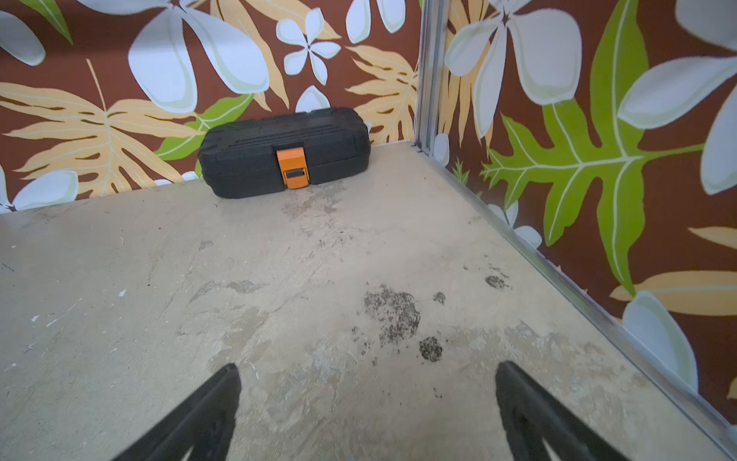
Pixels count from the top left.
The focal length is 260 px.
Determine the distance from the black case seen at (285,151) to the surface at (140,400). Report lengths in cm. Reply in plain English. About 28.3 centimetres, straight-line.
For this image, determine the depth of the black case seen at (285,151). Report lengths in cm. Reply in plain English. That's 36.1 centimetres.
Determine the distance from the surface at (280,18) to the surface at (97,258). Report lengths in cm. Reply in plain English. Roughly 38.5 centimetres.
